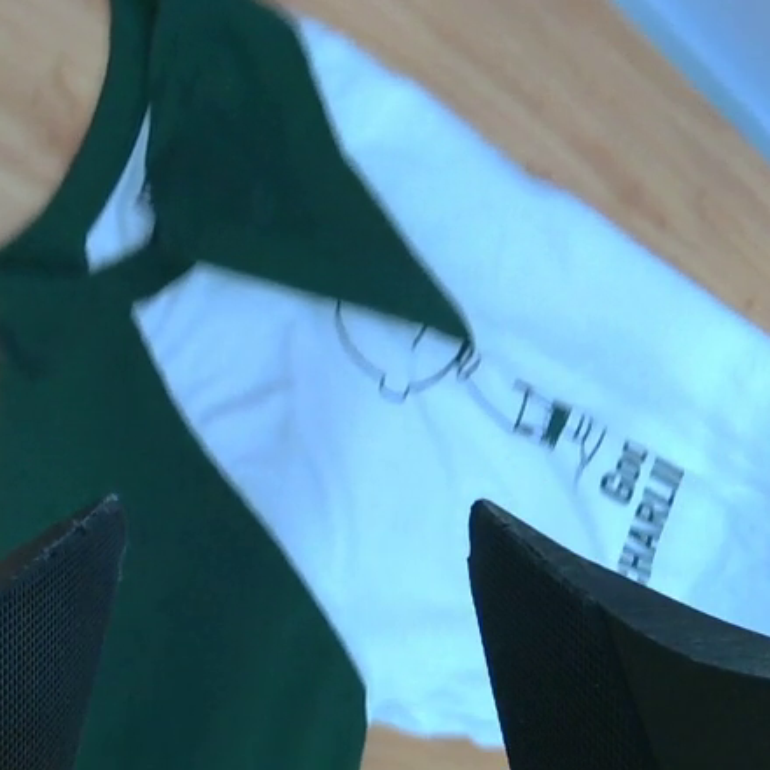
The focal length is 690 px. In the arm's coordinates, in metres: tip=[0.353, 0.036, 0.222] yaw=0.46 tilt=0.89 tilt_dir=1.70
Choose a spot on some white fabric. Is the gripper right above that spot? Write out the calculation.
White fabric: at (690, 473)
Spot straight below the gripper: (143, 450)
Error right in the image ≈ 0.386 m
Error up in the image ≈ -0.026 m
Image right, in the arm's axes = (cos(yaw), sin(yaw)) = (cos(0.46), sin(0.46)) = (0.896, 0.444)
Image up, in the arm's axes = (-sin(yaw), cos(yaw)) = (-0.444, 0.896)
Move = error right · image right + error up · image up = 0.386 · (0.896, 0.444) + (-0.026) · (-0.444, 0.896) = (0.357, 0.148) m
Goal = tip + move = (0.353, 0.036) + (0.357, 0.148) = (0.710, 0.184) m
Distance to move = √(0.357² + 0.148²) = 0.386 m
Lined up (within 0.02 m)? 0.386 ≥ 0.02, so no
